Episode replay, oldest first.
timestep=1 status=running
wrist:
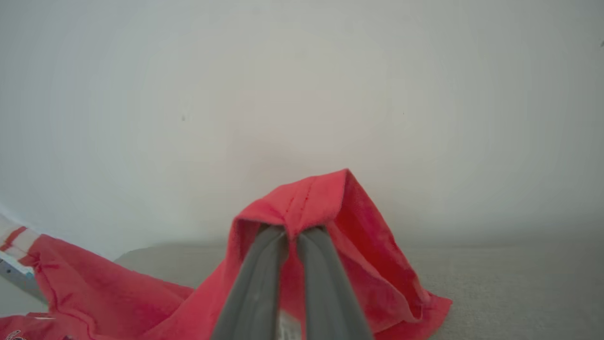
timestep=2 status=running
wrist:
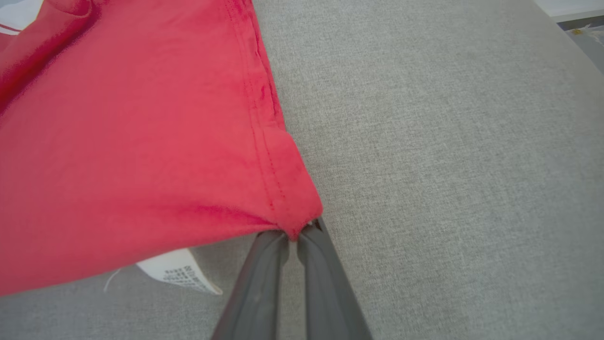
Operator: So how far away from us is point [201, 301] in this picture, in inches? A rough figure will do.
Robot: 5 inches
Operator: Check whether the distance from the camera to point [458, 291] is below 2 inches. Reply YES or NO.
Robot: NO
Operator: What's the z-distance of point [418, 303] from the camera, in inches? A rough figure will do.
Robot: 5 inches
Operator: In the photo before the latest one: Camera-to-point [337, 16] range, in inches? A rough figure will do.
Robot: 12 inches
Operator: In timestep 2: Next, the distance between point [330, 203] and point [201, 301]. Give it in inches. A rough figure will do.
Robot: 4 inches
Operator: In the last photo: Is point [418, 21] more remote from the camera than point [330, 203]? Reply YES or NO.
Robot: YES
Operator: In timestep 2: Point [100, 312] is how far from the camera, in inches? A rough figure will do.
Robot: 5 inches
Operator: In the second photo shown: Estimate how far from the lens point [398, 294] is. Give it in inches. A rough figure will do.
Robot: 5 inches
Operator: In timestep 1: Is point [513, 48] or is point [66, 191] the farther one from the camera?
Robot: Point [66, 191]
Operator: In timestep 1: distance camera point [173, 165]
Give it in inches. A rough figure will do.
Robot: 19 inches
